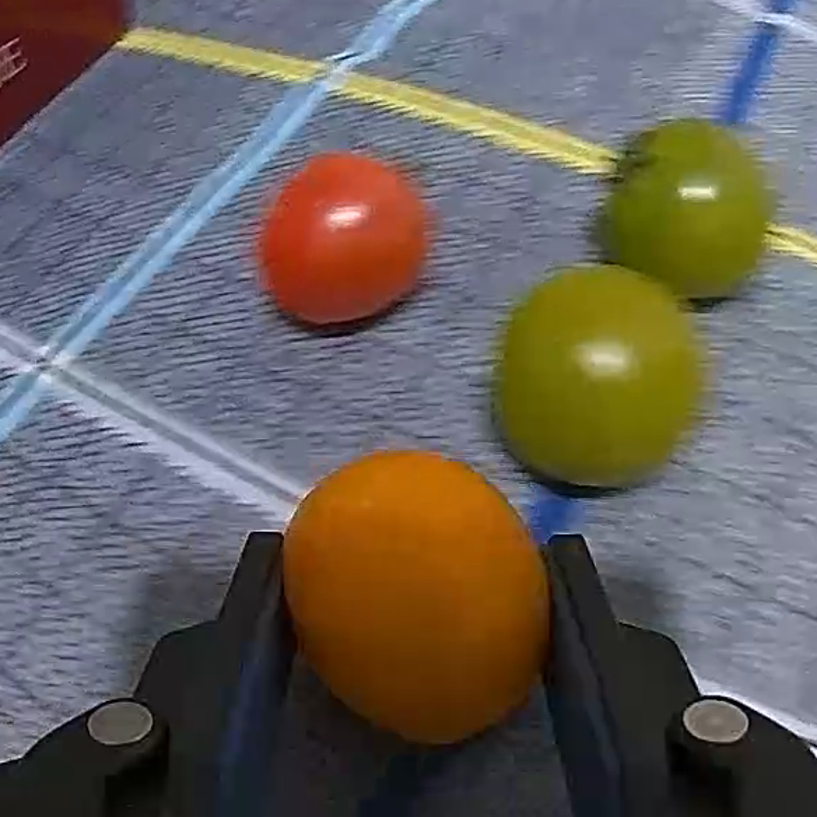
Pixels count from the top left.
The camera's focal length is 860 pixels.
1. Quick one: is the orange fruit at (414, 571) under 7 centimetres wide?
yes
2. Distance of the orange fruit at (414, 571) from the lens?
10 centimetres, roughly.
